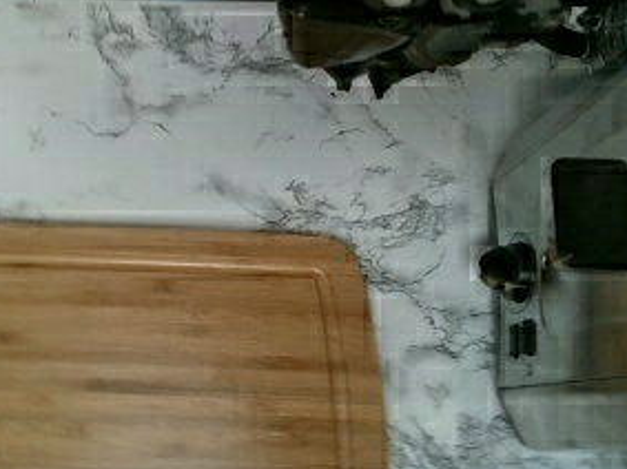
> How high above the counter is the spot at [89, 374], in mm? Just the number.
20
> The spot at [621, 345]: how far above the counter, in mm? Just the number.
133
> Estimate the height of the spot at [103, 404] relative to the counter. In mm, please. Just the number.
20
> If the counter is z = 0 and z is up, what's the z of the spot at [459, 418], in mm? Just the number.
0
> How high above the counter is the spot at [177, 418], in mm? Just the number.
20
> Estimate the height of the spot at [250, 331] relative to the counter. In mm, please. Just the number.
18
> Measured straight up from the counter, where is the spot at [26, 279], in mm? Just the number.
20
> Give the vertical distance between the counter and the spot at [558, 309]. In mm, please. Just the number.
92
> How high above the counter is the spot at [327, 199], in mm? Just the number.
0
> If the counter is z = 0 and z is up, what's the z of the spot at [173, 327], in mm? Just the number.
19
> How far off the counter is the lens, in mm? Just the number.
377
